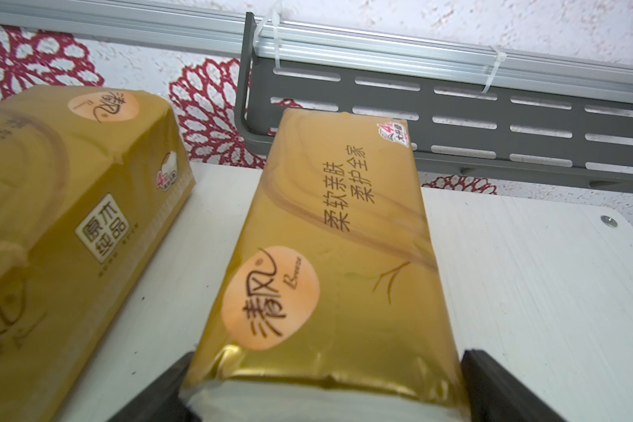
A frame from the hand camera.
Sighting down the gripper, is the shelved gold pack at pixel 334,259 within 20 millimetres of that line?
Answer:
Nope.
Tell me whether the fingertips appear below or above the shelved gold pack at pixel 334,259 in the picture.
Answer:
Below.
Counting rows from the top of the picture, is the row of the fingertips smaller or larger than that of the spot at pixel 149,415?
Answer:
Smaller.
